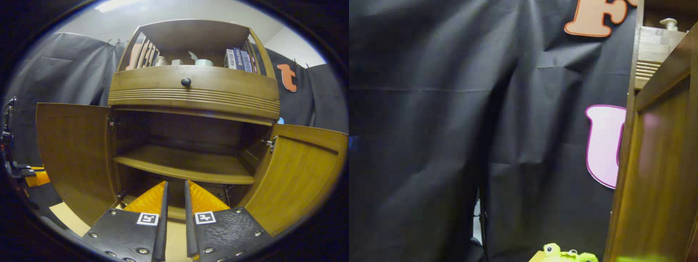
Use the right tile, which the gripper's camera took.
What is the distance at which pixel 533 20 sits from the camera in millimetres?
773

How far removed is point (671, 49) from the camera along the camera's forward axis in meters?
0.286

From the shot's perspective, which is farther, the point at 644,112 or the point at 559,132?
the point at 559,132

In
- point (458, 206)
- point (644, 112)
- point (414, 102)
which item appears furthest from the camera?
point (458, 206)

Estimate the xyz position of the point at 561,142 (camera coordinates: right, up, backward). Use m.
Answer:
(0.121, -0.043, -0.725)

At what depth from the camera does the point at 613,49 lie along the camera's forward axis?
2.308 feet

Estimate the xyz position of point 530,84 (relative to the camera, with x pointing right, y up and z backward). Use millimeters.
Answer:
(15, 168, -716)

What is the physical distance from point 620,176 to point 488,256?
549 mm

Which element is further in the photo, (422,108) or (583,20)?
(583,20)

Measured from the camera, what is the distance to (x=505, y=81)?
0.649 metres

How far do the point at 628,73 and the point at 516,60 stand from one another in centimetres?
35.9

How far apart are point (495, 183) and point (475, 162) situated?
0.101m

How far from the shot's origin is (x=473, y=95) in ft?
1.840

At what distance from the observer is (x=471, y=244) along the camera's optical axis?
61.4cm

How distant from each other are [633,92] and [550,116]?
0.384m

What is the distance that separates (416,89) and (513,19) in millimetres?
447

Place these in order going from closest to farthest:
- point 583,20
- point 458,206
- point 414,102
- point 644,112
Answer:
point 644,112, point 414,102, point 458,206, point 583,20

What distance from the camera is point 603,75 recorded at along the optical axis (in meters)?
0.708

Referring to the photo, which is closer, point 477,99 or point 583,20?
point 477,99

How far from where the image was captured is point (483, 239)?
0.628 meters

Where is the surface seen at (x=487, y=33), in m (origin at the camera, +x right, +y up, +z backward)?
(-0.127, 0.331, -0.626)

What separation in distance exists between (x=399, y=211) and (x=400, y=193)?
4.2 cm

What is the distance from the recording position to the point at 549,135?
0.689 meters
